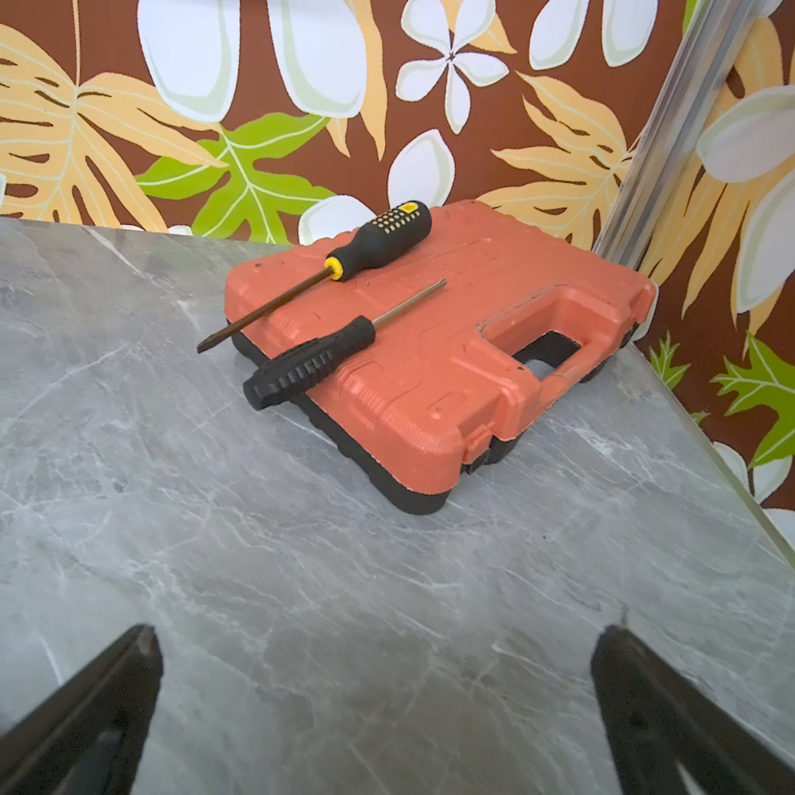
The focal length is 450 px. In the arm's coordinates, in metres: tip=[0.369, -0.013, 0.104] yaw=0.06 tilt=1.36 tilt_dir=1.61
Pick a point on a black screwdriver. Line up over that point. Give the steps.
Black screwdriver: at (313, 360)
Where the gripper would land: (349, 781)
Error right in the picture ~ -0.028 m
Error up in the picture ~ 0.128 m
Picture right, in the arm's axes = (cos(yaw), sin(yaw)) = (cos(0.06), sin(0.06)) = (0.998, 0.060)
Picture up, in the arm's axes = (-sin(yaw), cos(yaw)) = (-0.060, 0.998)
Move = error right * picture right + error up * picture up = -0.028 * (0.998, 0.060) + 0.128 * (-0.060, 0.998) = (-0.036, 0.126) m
Goal = tip + move = (0.369, -0.013) + (-0.036, 0.126) = (0.333, 0.113) m
Distance to move = sqrt((-0.036)**2 + 0.126**2) = 0.131 m
Lined up before the move (within 0.02 m)? 0.131 >= 0.02, so no
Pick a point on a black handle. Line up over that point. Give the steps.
Black handle: at (397, 230)
Where the gripper would land: (349, 781)
Error right in the picture ~ 0.012 m
Error up in the picture ~ 0.257 m
Picture right, in the arm's axes = (cos(yaw), sin(yaw)) = (cos(0.06), sin(0.06)) = (0.998, 0.060)
Picture up, in the arm's axes = (-sin(yaw), cos(yaw)) = (-0.060, 0.998)
Move = error right * picture right + error up * picture up = 0.012 * (0.998, 0.060) + 0.257 * (-0.060, 0.998) = (-0.003, 0.257) m
Goal = tip + move = (0.369, -0.013) + (-0.003, 0.257) = (0.366, 0.244) m
Distance to move = sqrt((-0.003)**2 + 0.257**2) = 0.257 m
Lined up before the move (within 0.02 m)? 0.257 >= 0.02, so no
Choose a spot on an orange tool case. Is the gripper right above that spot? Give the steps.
Orange tool case: at (432, 401)
Where the gripper would land: (349, 781)
Error right in the picture ~ 0.029 m
Error up in the picture ~ 0.122 m
Picture right, in the arm's axes = (cos(yaw), sin(yaw)) = (cos(0.06), sin(0.06)) = (0.998, 0.060)
Picture up, in the arm's axes = (-sin(yaw), cos(yaw)) = (-0.060, 0.998)
Move = error right * picture right + error up * picture up = 0.029 * (0.998, 0.060) + 0.122 * (-0.060, 0.998) = (0.022, 0.123) m
Goal = tip + move = (0.369, -0.013) + (0.022, 0.123) = (0.391, 0.110) m
Distance to move = sqrt(0.022**2 + 0.123**2) = 0.125 m
Lined up (within 0.02 m)? 0.125 >= 0.02, so no
